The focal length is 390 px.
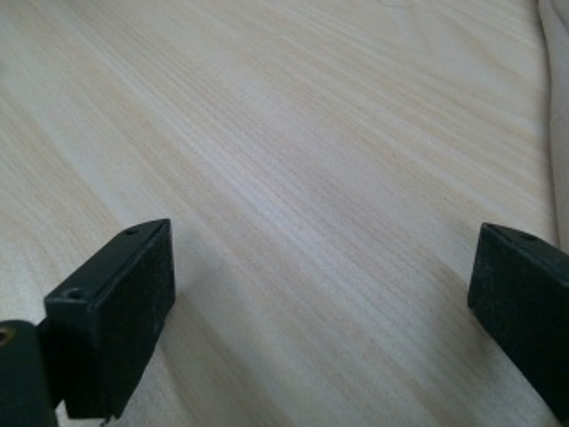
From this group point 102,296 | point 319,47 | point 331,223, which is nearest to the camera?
point 102,296

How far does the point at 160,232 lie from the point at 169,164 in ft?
0.156

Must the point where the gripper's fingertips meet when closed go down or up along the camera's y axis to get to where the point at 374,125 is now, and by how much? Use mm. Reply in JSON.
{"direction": "up", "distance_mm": 36}

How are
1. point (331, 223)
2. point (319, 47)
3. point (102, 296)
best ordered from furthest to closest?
point (319, 47) → point (331, 223) → point (102, 296)

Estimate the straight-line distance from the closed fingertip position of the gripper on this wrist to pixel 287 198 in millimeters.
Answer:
15

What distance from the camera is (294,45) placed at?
0.496 feet

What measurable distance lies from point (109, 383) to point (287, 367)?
45mm

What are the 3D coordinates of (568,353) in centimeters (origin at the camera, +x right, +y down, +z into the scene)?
(4.5, 2.2, 6.1)

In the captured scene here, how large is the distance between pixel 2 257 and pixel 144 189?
43mm

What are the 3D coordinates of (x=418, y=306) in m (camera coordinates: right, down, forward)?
(0.035, 0.025, 0.102)

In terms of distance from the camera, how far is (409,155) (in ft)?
0.412

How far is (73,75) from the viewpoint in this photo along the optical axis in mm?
145

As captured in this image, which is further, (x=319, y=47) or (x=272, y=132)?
(x=319, y=47)

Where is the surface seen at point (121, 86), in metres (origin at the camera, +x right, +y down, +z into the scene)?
(-0.060, -0.047, 0.141)

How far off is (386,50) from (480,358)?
113mm

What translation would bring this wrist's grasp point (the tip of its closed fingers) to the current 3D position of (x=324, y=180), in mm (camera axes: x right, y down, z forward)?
(4, -17, 9)

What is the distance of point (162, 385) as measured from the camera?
93 millimetres

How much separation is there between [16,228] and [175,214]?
4.7 centimetres

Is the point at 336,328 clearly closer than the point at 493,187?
Yes

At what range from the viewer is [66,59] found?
0.149 meters

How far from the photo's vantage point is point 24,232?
0.370 feet

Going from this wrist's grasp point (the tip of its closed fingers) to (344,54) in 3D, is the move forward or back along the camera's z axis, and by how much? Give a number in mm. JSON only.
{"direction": "forward", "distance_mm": 36}

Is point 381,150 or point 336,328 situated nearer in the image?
point 336,328

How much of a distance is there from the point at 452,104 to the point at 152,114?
0.347 ft

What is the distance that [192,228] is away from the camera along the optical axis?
113 millimetres

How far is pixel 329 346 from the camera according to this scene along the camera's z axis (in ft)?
0.318

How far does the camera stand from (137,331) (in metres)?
0.071
